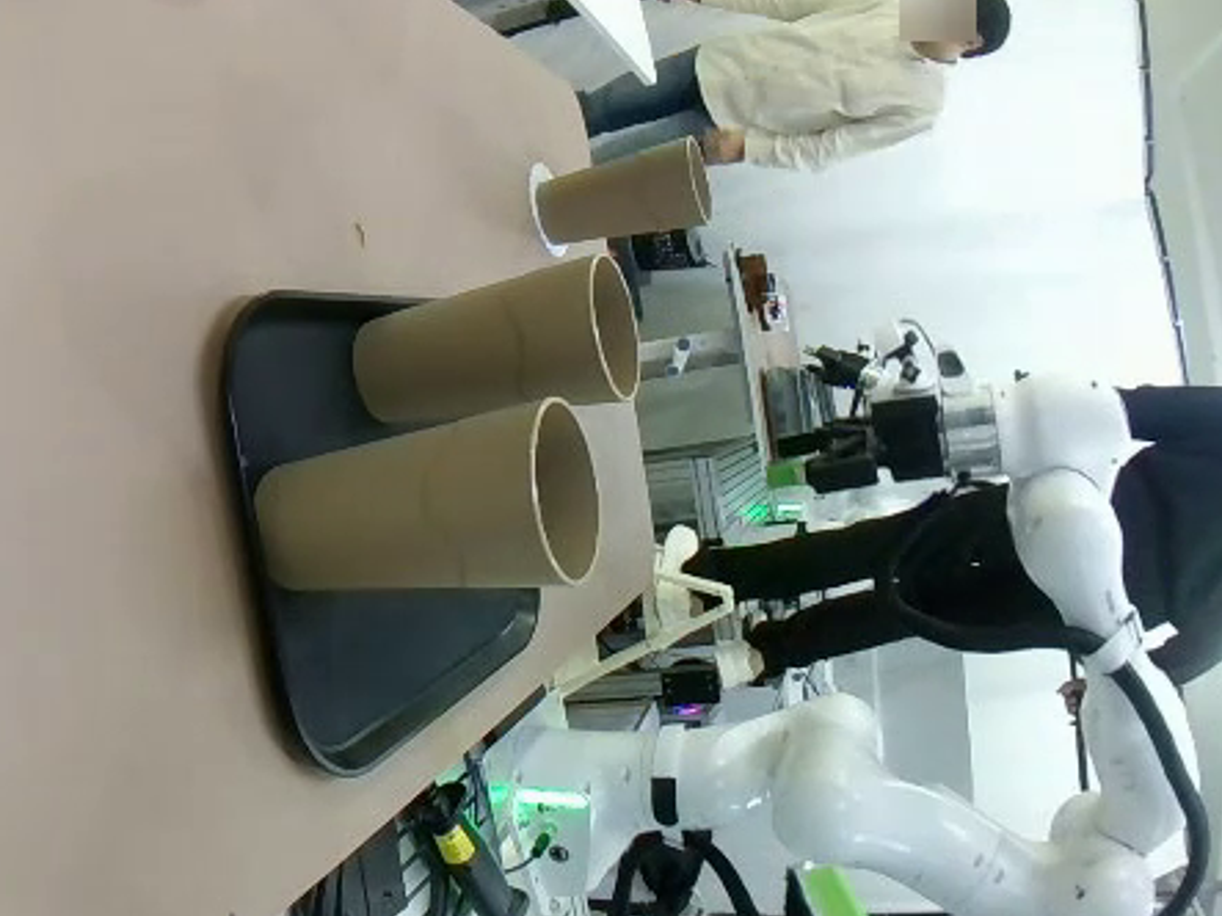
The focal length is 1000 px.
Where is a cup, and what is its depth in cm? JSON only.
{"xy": [555, 329], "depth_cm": 51.3}
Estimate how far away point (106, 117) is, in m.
0.39
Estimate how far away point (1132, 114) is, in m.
2.48
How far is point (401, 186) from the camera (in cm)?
66.7
